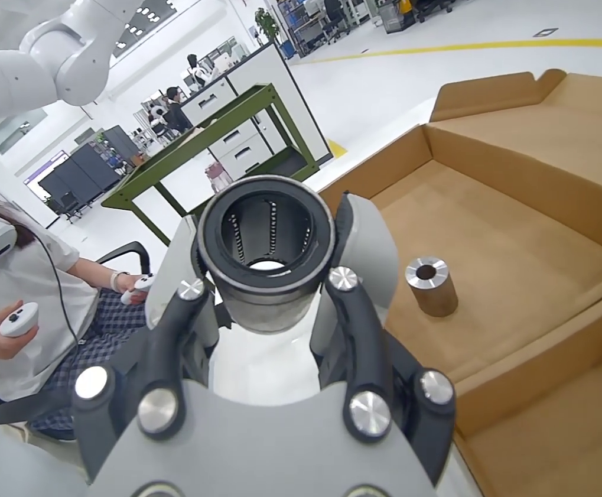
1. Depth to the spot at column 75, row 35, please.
Seen from the camera, the spot at column 75, row 35 lies at a depth of 40.0 centimetres.
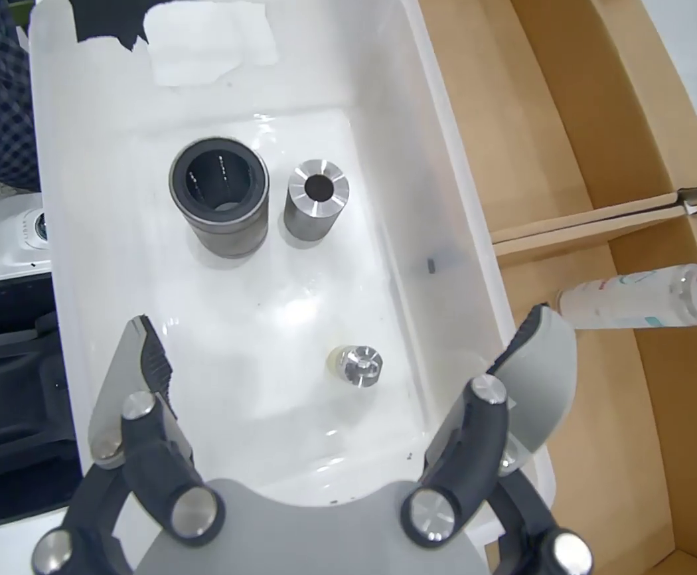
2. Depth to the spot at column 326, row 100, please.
Seen from the camera, the spot at column 326, row 100 lies at a depth of 25.4 centimetres.
